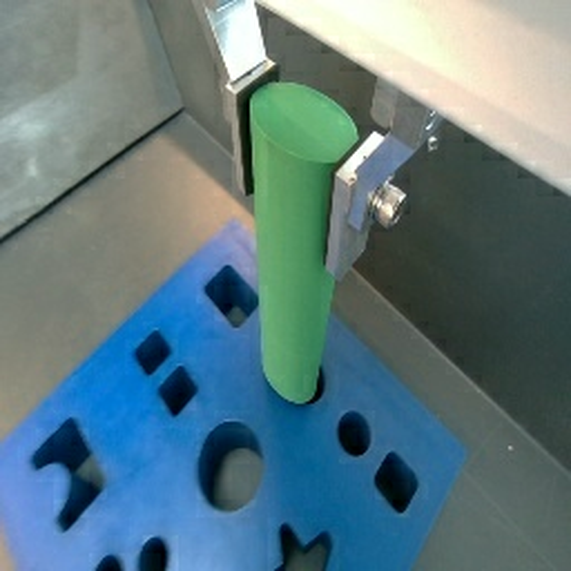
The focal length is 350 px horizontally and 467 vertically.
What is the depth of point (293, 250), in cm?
13.7
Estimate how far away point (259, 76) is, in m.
0.125
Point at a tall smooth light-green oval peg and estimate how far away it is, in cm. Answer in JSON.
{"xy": [299, 134], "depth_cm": 11.4}
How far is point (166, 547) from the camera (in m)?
0.221
